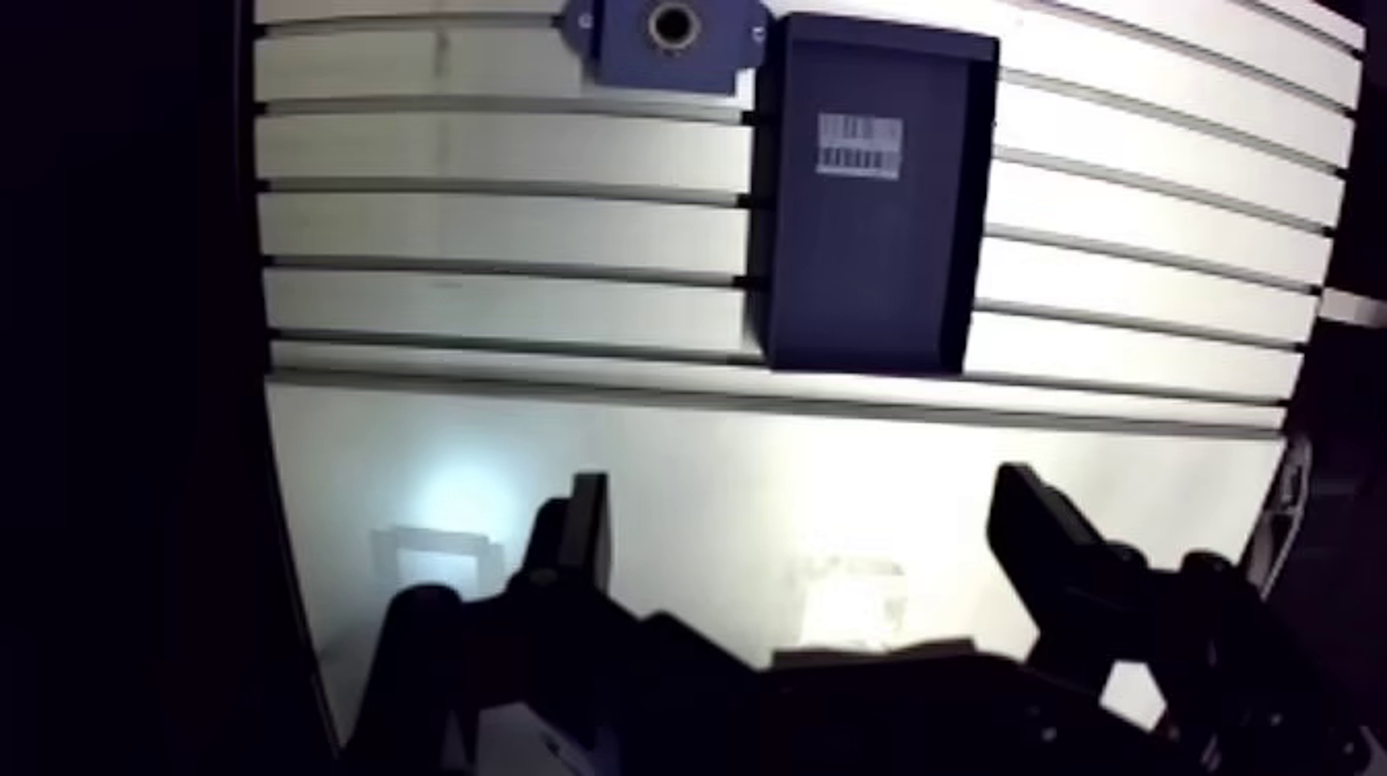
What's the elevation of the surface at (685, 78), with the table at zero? Around 2.8 cm.
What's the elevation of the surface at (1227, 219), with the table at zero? Around 0.0 cm.
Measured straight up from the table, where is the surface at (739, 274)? Around 0.0 cm.
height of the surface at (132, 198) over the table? Around 7.5 cm.
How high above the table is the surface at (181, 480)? Around 7.0 cm.
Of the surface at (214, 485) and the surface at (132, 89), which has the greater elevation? The surface at (132, 89).
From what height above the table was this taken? Around 46.6 cm.
